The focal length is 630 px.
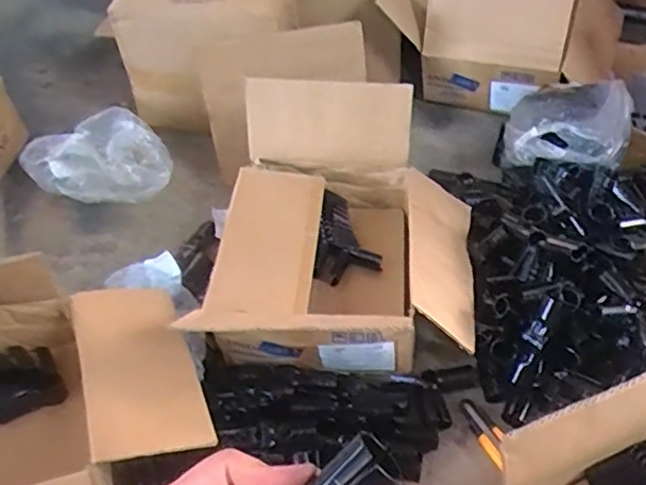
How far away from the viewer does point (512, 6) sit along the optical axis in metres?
1.200

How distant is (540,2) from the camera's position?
118.6 cm

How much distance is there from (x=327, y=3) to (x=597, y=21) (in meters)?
0.589

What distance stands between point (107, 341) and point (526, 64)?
3.089 feet

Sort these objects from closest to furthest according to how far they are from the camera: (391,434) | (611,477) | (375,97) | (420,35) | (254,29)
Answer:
(611,477) < (391,434) < (375,97) < (254,29) < (420,35)

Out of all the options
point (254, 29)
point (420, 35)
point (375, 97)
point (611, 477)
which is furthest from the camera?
point (420, 35)

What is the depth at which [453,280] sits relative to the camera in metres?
0.903

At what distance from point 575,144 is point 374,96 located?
1.208 feet

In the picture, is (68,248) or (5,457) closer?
(5,457)

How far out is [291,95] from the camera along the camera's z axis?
102.2cm

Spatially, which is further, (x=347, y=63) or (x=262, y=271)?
(x=347, y=63)

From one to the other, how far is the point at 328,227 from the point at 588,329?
1.357ft

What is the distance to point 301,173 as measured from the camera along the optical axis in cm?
106.0

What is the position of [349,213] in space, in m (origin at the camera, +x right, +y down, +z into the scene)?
(0.045, -0.050, 1.083)

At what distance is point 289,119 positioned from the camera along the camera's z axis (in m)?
1.025

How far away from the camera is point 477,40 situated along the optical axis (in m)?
1.261

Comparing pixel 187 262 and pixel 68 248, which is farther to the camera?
pixel 68 248

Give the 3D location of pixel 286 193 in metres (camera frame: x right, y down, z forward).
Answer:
(-0.058, -0.079, 1.007)

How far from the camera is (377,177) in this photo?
3.523 ft

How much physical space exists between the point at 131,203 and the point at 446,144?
641 millimetres

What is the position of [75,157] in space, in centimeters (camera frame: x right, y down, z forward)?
(-46.1, -15.8, 119.2)

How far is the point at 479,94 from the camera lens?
1316 millimetres

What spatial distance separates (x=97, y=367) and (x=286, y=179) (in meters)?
0.428
